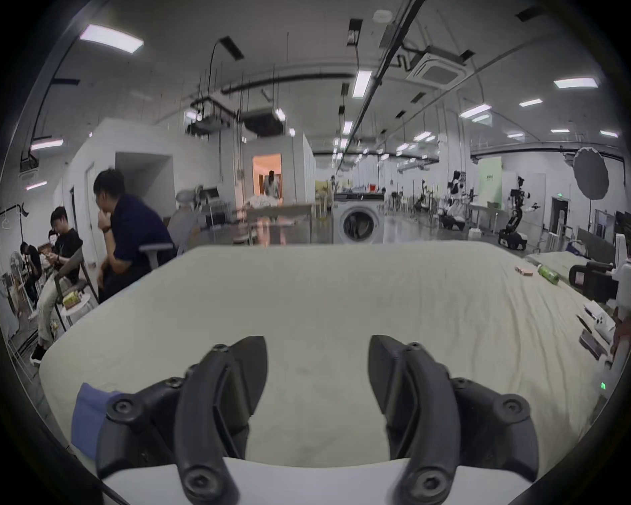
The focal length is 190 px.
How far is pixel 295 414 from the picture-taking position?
205 mm

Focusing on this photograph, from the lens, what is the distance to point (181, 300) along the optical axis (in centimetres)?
48.8

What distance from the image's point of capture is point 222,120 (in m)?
4.687

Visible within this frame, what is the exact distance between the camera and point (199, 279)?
2.099 feet

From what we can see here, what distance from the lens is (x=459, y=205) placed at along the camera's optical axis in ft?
13.581

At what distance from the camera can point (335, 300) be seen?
49.9 cm

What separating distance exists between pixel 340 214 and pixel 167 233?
1650 mm

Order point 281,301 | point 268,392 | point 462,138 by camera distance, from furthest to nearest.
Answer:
1. point 462,138
2. point 281,301
3. point 268,392

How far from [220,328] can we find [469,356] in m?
0.543

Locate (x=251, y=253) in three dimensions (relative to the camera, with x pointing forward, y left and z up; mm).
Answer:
(937, 326, -2)

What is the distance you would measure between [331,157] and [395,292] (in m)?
8.164

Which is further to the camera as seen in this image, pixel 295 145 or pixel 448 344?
pixel 295 145

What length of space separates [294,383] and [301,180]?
6.842 m

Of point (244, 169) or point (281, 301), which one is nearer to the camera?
point (281, 301)

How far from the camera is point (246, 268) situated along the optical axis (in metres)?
0.741

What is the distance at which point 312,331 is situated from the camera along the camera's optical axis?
15.30 inches

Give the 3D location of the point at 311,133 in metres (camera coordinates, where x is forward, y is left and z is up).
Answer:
(7.576, 0.166, 5.429)

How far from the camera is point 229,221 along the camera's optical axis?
19.482ft

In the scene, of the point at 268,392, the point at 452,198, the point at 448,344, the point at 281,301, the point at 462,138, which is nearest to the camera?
the point at 268,392

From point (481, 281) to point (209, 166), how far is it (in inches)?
283.05

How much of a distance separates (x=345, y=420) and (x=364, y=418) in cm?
2.7

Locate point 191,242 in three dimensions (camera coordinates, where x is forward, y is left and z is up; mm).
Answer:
(3919, 2983, 236)

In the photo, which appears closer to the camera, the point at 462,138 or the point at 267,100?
the point at 462,138
